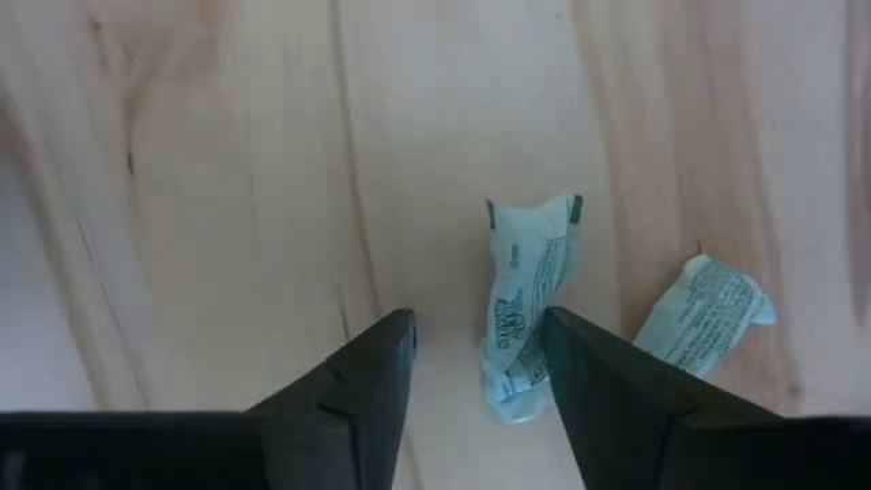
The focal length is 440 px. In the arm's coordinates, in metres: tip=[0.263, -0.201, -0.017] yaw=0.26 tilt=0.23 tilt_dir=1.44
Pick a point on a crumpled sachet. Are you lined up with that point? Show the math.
Crumpled sachet: at (524, 320)
Spot straight below the gripper: (480, 322)
Gap right in the picture: about 0.010 m
Gap up in the picture: about 0.003 m
Picture right, in the arm's axes = (cos(yaw), sin(yaw)) = (cos(0.26), sin(0.26)) = (0.966, 0.257)
Picture up, in the arm's axes = (-sin(yaw), cos(yaw)) = (-0.257, 0.966)
Move = gap right * picture right + gap up * picture up = 0.010 * (0.966, 0.257) + 0.003 * (-0.257, 0.966) = (0.009, 0.005) m
New position = tip + move = (0.263, -0.201) + (0.009, 0.005) = (0.272, -0.196) m
Distance to move = sqrt(0.009^2 + 0.005^2) = 0.010 m
Lined up (within 0.02 m)? 0.010 < 0.02, so yes
